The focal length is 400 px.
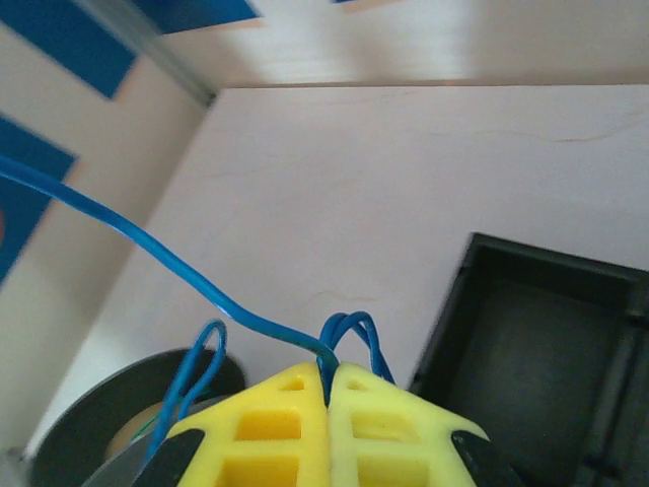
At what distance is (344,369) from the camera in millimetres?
86

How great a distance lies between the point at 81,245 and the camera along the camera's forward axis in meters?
0.688

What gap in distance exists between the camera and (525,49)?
406mm

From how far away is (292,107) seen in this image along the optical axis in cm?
62.9

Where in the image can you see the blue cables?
(347, 323)

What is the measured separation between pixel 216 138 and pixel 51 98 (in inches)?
9.94

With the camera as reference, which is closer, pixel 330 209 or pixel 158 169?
pixel 330 209

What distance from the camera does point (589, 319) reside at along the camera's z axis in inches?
12.65

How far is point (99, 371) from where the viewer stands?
61.1 centimetres

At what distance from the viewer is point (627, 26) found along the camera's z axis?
0.344m

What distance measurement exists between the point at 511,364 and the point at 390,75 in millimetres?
388

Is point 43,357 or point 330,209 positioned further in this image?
point 43,357

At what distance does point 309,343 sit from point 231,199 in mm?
547

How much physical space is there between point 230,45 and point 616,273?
0.598m

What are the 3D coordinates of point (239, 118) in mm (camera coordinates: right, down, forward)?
(-143, -217, 689)

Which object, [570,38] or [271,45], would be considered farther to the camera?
[271,45]

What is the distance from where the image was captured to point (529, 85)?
44.3cm

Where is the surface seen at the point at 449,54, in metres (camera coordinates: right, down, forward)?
(0.147, -0.218, 0.456)
